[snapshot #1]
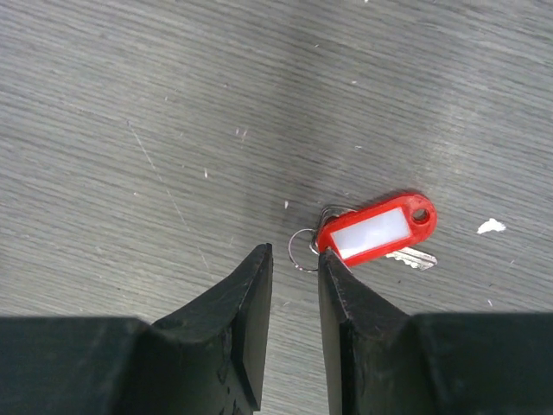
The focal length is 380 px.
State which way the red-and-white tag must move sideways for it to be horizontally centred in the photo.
left
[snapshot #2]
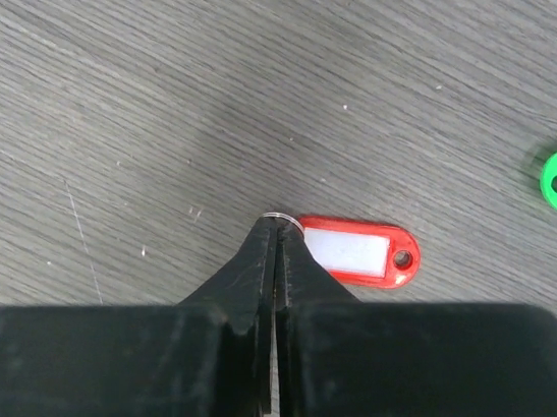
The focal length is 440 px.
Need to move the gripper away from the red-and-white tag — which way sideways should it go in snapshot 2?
left
